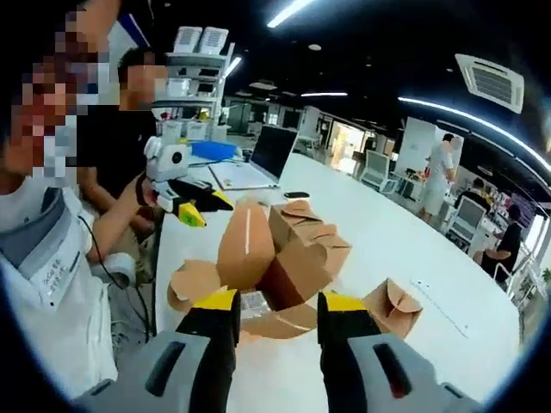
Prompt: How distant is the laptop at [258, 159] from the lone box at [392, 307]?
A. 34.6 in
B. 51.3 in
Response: A

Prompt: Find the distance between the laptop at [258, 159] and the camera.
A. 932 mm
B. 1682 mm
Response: A

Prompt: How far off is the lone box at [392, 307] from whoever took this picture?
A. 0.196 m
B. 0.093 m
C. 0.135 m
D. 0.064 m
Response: A

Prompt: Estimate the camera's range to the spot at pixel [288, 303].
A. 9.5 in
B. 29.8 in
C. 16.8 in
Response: A

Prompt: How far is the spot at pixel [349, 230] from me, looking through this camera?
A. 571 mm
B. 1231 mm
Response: A

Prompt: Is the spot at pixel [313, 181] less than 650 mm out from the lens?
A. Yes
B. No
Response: B

